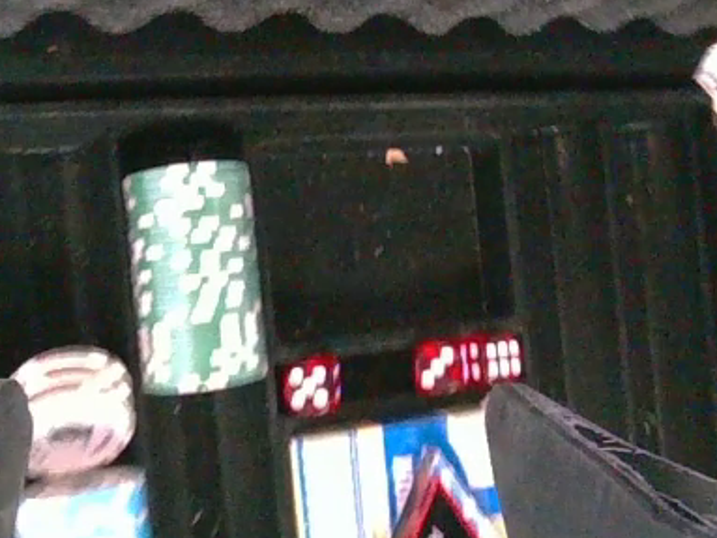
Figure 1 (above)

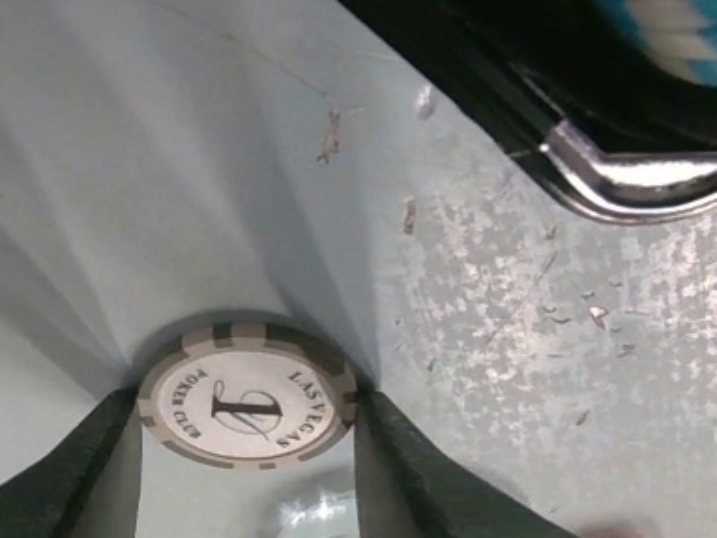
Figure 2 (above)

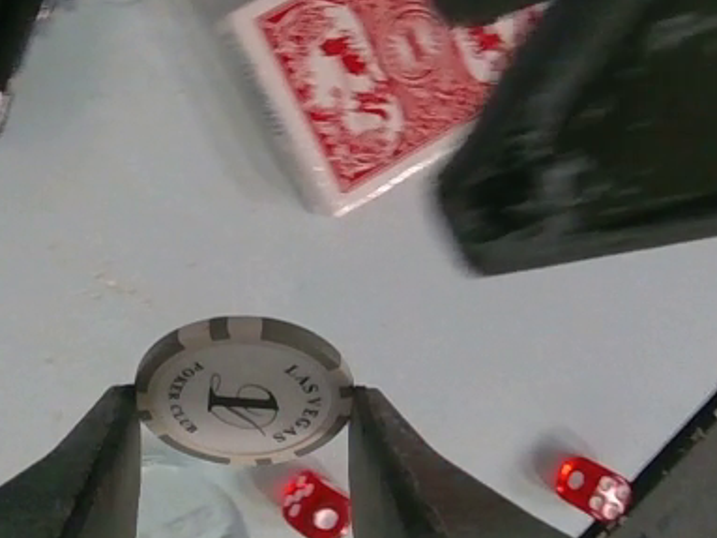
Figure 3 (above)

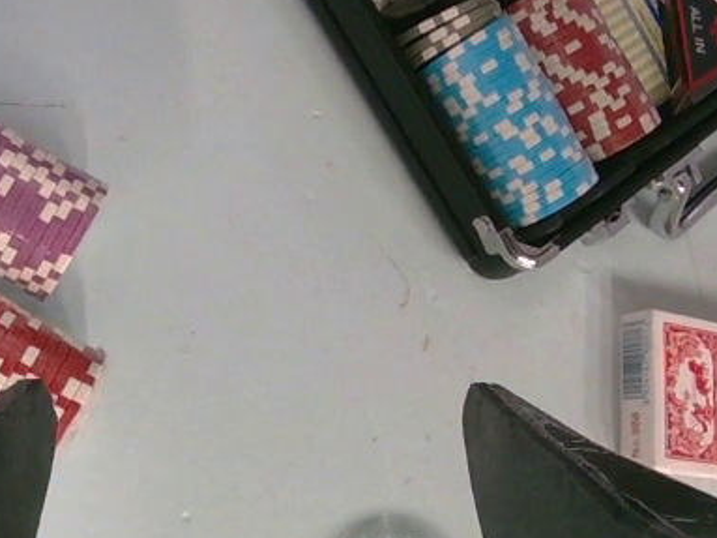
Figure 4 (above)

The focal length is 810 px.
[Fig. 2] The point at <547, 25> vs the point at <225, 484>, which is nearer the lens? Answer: the point at <547, 25>
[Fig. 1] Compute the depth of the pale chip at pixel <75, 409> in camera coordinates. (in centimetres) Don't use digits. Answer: twenty-three centimetres
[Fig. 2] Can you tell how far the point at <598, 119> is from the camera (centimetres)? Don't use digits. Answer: seven centimetres
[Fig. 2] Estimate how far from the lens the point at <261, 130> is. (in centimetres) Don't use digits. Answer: eleven centimetres
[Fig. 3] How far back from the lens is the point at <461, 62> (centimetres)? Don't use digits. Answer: twenty-five centimetres
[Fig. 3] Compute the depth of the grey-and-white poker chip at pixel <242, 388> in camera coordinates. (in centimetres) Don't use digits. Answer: fourteen centimetres
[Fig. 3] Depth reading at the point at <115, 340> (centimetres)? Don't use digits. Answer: twenty-four centimetres
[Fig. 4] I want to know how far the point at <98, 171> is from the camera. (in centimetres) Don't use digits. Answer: twenty-six centimetres
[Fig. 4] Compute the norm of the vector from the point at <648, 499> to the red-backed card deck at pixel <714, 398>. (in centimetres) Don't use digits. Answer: twenty-eight centimetres
